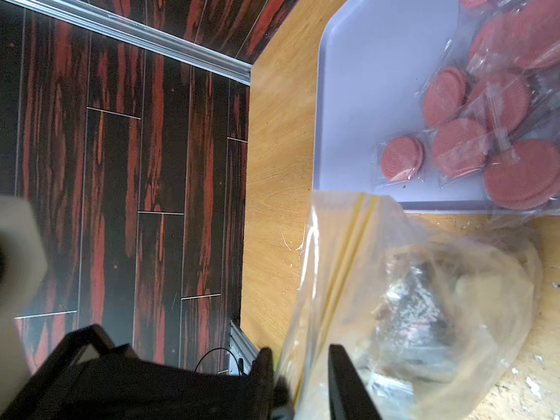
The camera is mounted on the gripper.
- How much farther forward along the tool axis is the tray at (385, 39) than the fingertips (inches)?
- 11.4 inches.
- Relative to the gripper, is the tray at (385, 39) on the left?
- No.
